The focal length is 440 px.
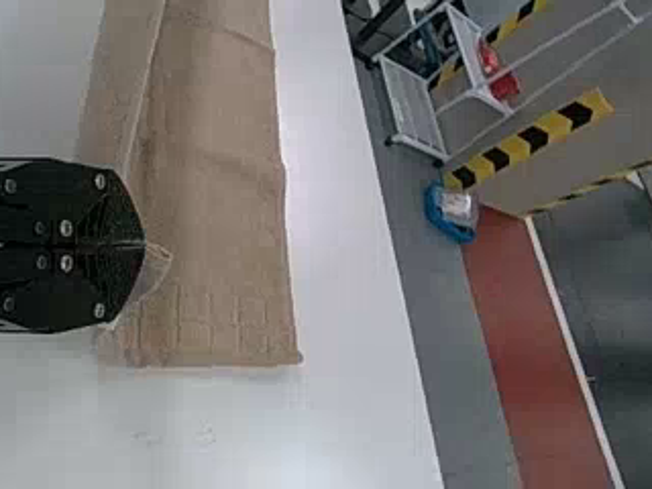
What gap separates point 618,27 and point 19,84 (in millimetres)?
2251

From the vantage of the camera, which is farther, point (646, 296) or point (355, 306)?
point (646, 296)

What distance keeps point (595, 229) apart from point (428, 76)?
86.37 inches

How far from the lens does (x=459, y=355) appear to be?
77.00 inches

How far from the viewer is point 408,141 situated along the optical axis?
2.25m

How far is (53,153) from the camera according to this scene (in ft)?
1.13

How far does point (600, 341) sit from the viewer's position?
3003 mm

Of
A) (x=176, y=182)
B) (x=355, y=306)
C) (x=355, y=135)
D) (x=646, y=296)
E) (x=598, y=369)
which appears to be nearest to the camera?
(x=176, y=182)

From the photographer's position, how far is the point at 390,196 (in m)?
2.10

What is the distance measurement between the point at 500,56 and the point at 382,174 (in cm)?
90.5

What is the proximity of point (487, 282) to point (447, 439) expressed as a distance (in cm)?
93.5

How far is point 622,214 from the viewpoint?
4576 millimetres

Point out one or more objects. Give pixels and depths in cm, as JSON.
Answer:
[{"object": "towel", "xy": [208, 204], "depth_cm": 41.7}]

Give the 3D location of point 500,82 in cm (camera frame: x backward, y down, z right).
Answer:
(-202.8, -72.4, 77.3)

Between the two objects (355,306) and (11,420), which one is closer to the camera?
(11,420)

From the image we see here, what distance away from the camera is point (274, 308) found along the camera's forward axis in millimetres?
423

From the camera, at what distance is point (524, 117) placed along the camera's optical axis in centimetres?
215.5

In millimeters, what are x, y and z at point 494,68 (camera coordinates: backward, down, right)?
(-2075, -807, 764)
